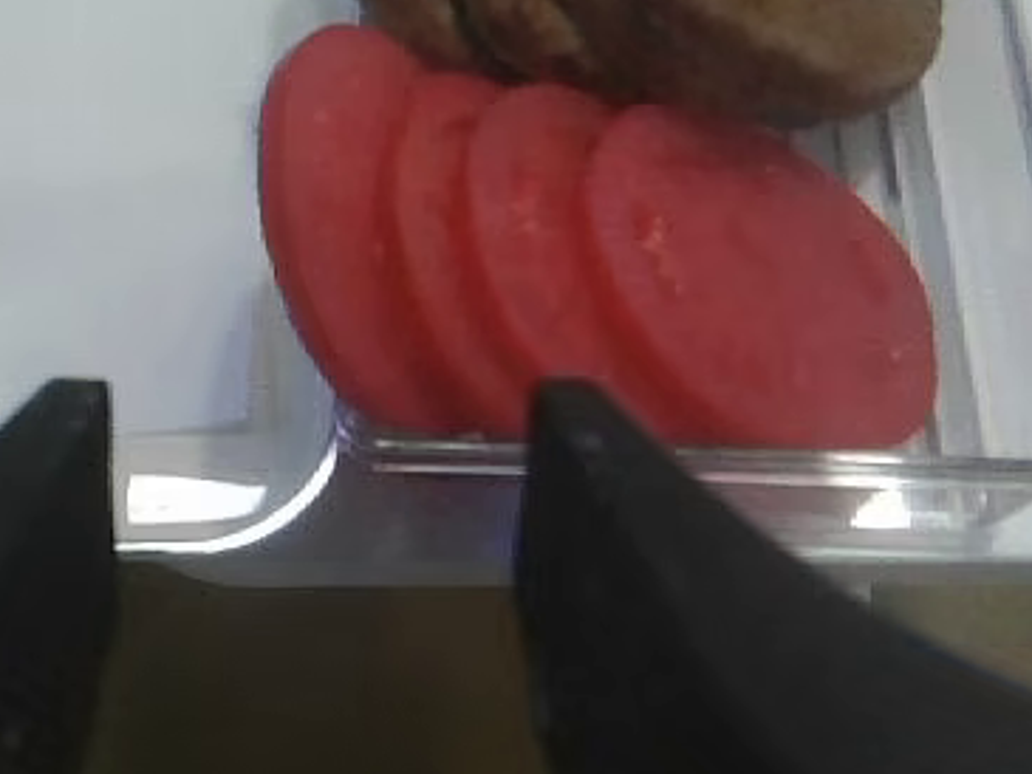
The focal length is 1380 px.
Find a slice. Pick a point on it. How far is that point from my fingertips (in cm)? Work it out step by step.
Where the fingertips would meet: at (316, 480), depth ≈ 12.2 cm
Slice: at (776, 303), depth ≈ 27.6 cm
Ahead = object depth - fingertip depth = 27.6 - 12.2 = 15.4 cm
Right of the fingertips ≈ 9.1 cm
Down from the fingertips ≈ -0.4 cm
Straight-line distance = √(ahead² + right² + down²) = √(15.4² + 9.1² + (-0.4)²) = 17.9 cm
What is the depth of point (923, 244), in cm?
30.7
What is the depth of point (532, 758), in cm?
103.4
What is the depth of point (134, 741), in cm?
108.7
